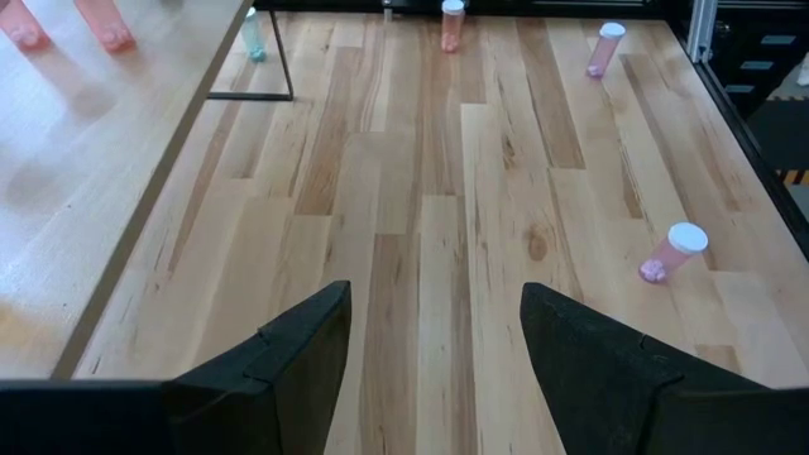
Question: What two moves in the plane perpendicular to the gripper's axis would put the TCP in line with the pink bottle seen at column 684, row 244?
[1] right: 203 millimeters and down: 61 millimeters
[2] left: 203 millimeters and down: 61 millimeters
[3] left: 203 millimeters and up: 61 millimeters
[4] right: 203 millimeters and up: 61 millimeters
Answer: 1

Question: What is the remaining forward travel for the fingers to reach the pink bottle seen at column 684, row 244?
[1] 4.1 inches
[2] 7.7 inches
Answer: 2

